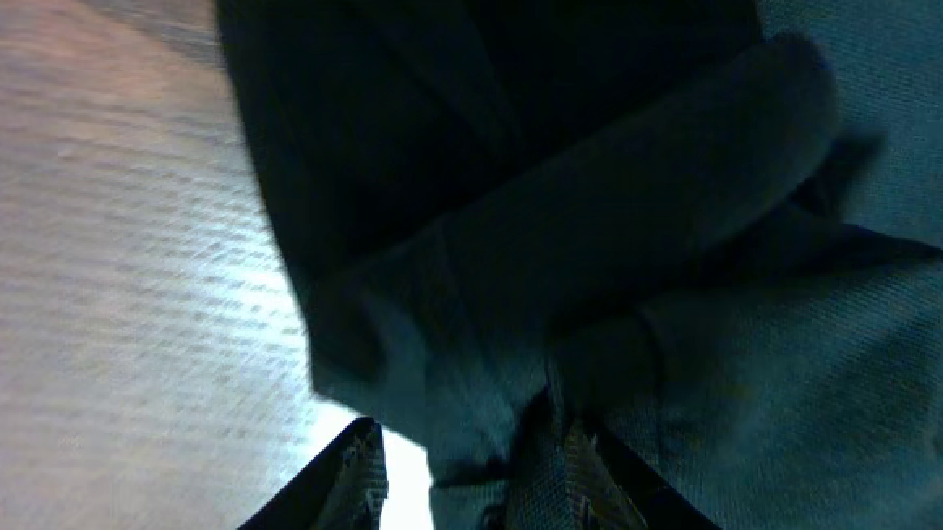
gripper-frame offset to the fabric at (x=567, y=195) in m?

0.02 m right / 0.04 m up / 0.01 m forward

